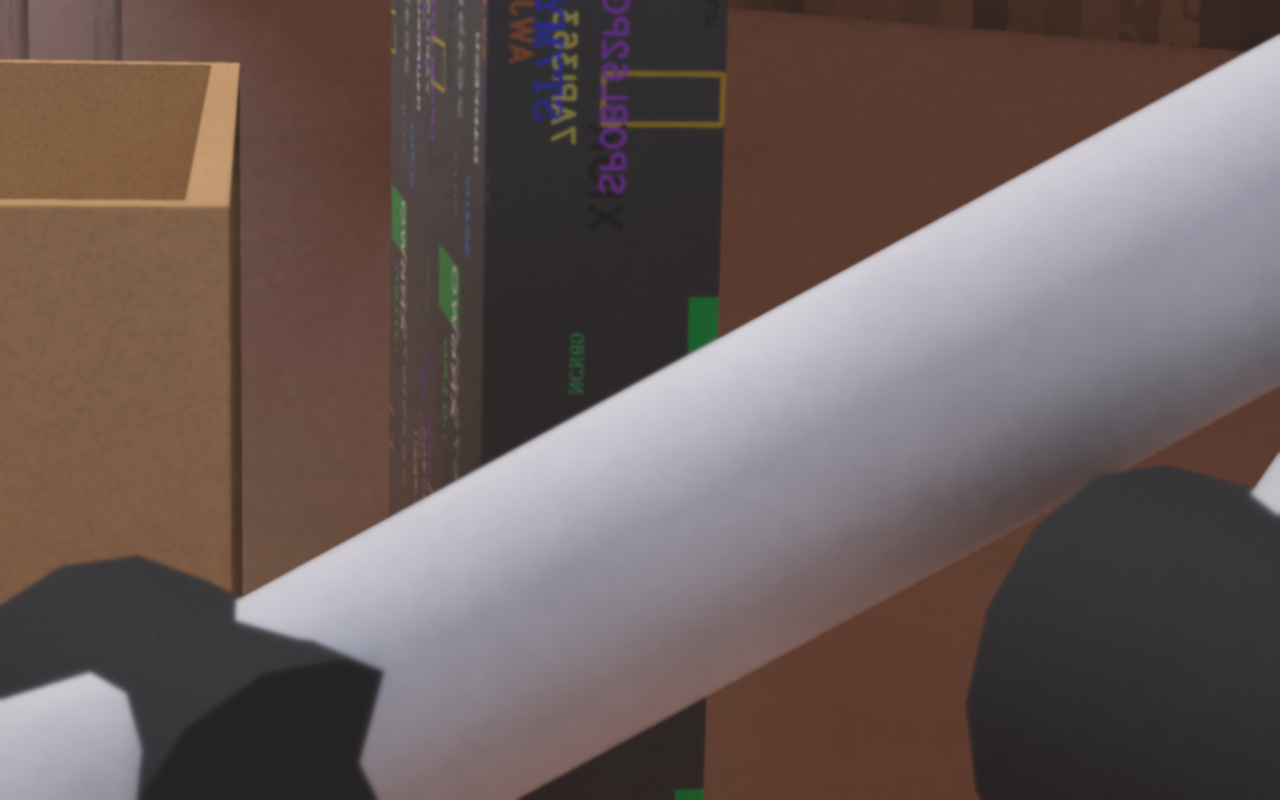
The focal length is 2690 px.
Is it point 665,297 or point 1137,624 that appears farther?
point 665,297

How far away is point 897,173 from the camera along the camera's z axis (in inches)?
94.07

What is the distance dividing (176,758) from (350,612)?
0.03 m

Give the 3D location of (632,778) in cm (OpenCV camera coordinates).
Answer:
(-0.2, 8.3, 58.7)

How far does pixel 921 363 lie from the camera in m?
0.36

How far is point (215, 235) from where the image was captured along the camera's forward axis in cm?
47.2

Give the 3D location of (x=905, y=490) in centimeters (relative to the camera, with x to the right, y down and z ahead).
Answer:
(3.5, 1.2, 35.9)

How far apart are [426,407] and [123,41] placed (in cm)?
308.3

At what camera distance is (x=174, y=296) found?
473 mm

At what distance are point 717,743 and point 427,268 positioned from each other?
26.6 cm

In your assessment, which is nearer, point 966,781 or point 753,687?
point 966,781

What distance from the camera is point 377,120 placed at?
2720 mm

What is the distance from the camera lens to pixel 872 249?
1.94 metres

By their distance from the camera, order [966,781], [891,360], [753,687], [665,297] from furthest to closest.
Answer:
[753,687] > [966,781] > [665,297] > [891,360]

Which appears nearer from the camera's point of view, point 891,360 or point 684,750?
point 891,360

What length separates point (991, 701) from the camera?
0.34 metres

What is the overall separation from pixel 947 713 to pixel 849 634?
3.67 inches

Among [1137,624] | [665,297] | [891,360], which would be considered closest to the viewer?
[1137,624]

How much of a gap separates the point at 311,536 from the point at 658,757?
21.30 inches

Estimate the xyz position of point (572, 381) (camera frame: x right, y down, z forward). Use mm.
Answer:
(-14, -4, 566)

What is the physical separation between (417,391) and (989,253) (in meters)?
0.34

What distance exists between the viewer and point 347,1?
4.62m

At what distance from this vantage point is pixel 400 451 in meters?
0.73
